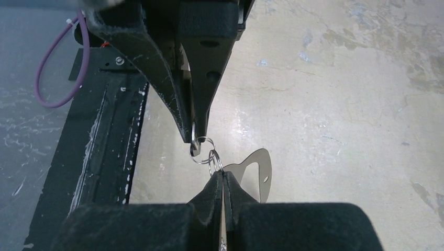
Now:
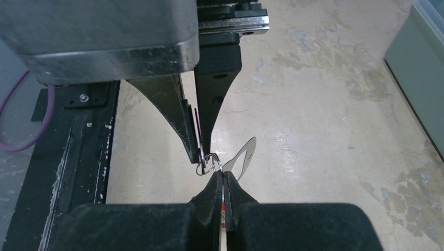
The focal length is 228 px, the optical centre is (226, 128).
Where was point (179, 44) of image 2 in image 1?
moved
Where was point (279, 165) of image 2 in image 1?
[319, 153]
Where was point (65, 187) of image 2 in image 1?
[97, 149]
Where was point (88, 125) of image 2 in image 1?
[122, 89]
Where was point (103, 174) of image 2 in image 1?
[134, 141]
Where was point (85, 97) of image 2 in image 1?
[121, 60]
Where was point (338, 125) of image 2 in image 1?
[392, 117]
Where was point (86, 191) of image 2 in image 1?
[117, 155]
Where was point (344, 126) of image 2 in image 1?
[399, 119]
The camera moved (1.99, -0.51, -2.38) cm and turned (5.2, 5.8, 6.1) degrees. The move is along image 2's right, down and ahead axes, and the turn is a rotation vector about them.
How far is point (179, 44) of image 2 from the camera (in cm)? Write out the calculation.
In image 1: it moved, so can't triangulate
Depth by eye ≈ 5.2 cm
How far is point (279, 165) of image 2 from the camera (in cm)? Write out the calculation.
In image 1: (319, 153)
Lens distortion: small
With the camera's turn undone = (319, 153) rotated by (-5.2, -5.8, -6.1) degrees = (297, 164)
Parallax in x = 297 - 279 = 18 px
Pixels from centre = 297 - 226 = 71 px
Depth = (focal length × move right - pixels from centre × move ahead) / parallax = (228 × 1.99 - 71 × (-2.38)) / 18 = (453.72 - (-168.98)) / 18 = 622.7 / 18 = 34.6 cm
